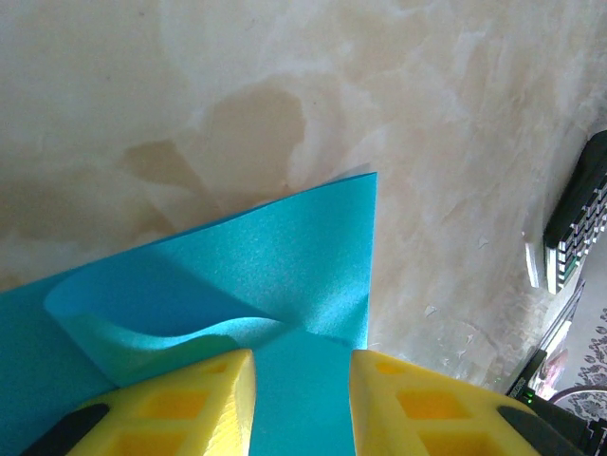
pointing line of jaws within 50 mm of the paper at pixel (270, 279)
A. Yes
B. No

A

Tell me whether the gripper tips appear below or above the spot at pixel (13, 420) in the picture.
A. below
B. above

B

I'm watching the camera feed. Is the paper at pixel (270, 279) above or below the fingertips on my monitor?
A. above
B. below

A

